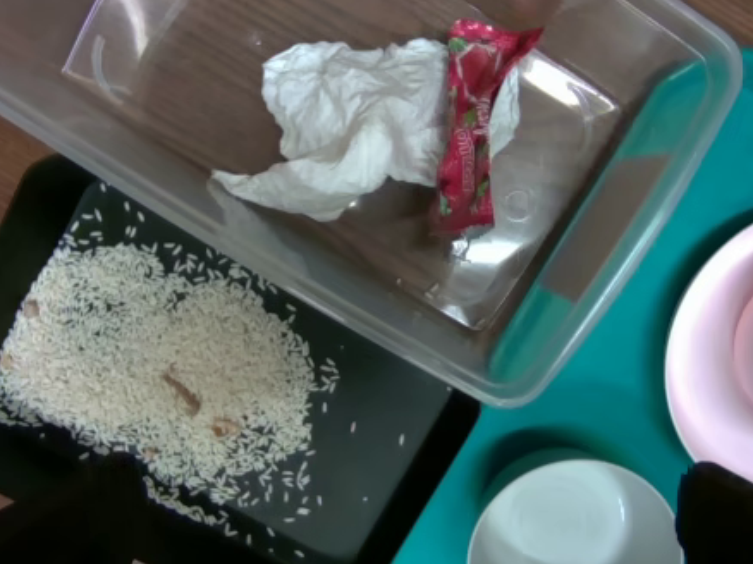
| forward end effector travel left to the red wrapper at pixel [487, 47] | 250 mm. |
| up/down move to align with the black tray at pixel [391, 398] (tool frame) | 139 mm down. |
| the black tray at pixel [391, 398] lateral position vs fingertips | 15 mm to the left. |
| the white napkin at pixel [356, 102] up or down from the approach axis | Up. |
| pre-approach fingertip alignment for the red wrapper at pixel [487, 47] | 38 mm to the right, 57 mm up. |
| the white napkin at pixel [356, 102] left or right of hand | Left. |
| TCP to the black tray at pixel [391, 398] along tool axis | 207 mm. |
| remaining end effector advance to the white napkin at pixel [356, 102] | 228 mm. |
